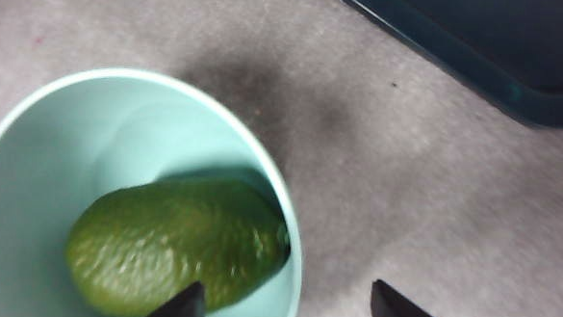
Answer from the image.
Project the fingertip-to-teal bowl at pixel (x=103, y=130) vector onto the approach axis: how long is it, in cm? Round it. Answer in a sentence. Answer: Depth-wise, along the approach, the teal bowl at pixel (x=103, y=130) lies in front of the fingers by 7 centimetres.
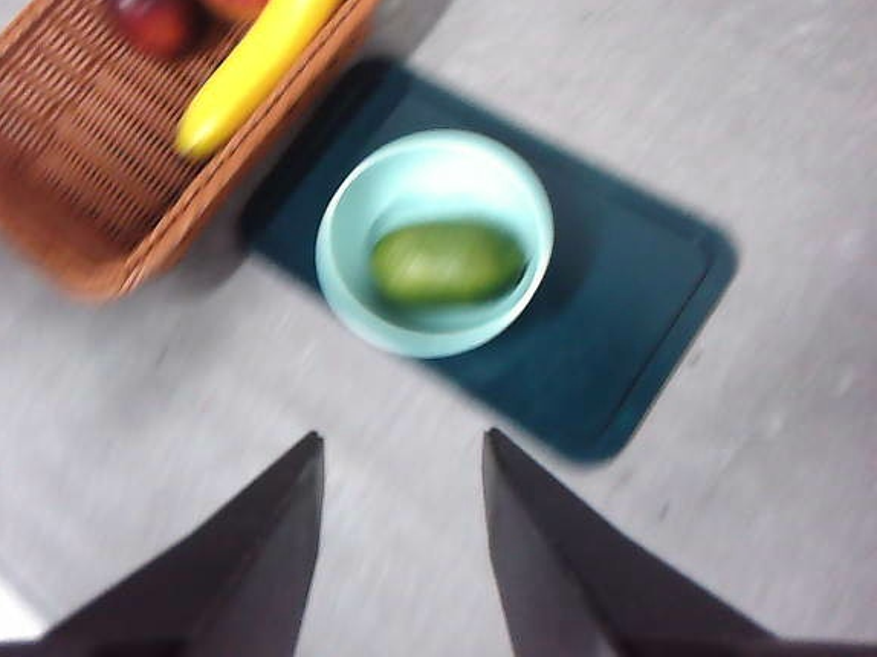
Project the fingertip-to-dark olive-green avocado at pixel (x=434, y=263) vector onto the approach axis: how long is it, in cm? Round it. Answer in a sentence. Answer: Depth-wise, along the approach, the dark olive-green avocado at pixel (x=434, y=263) lies in front of the fingers by 23 centimetres.
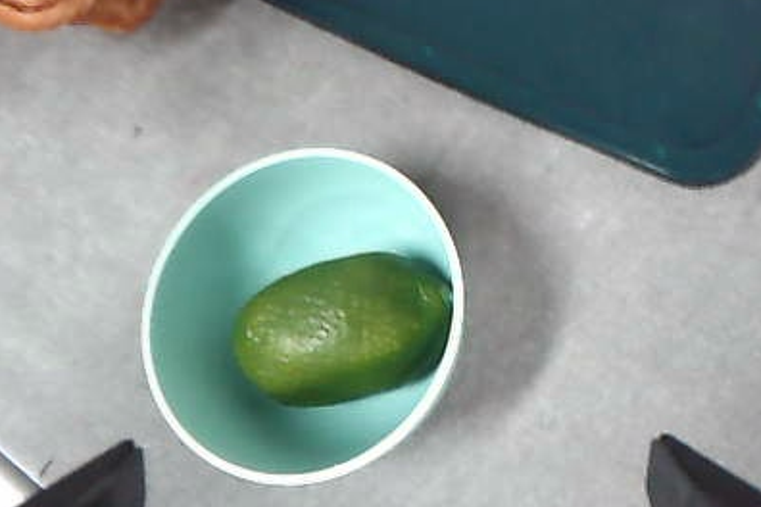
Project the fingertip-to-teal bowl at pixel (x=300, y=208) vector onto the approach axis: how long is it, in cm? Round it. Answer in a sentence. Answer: Depth-wise, along the approach, the teal bowl at pixel (x=300, y=208) lies in front of the fingers by 23 centimetres.
